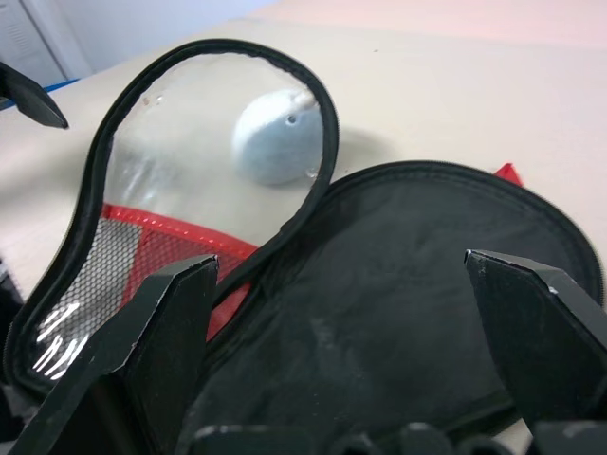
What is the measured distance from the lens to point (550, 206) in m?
0.208

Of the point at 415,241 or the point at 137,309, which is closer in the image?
the point at 137,309

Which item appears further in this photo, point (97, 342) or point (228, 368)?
point (228, 368)

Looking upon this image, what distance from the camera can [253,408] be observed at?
0.177 metres

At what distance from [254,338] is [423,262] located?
0.104m

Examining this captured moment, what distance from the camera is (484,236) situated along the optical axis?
212 mm

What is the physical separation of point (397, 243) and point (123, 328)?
0.185 metres

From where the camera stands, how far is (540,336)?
7.2 centimetres

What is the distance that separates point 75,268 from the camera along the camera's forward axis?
0.786 feet

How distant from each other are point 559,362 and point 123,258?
0.235 metres

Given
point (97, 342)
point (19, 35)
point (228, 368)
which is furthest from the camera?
point (19, 35)

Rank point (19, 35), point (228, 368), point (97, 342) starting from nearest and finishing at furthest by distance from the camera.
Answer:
1. point (97, 342)
2. point (228, 368)
3. point (19, 35)

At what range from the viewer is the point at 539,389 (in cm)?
7.2

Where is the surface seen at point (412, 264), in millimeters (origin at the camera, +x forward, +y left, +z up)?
(214, -65, -22)

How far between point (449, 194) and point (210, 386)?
0.180 metres

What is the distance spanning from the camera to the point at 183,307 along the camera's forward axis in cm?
7.8

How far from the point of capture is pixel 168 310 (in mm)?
70

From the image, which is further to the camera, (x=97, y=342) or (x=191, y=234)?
(x=191, y=234)

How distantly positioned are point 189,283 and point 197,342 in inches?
0.58

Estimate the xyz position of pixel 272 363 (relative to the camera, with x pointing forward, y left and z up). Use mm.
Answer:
(190, 13, -69)

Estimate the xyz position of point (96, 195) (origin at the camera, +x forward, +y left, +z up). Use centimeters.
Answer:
(25.3, 13.8, 2.2)

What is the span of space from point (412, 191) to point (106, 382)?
219 mm

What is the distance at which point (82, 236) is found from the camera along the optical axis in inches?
9.62
